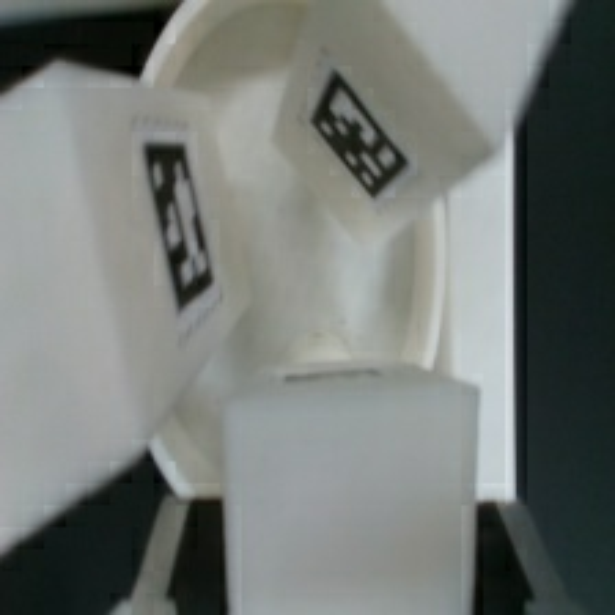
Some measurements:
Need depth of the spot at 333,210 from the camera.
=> 129 mm.
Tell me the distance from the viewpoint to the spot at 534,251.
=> 170 mm.
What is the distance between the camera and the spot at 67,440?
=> 71 mm.
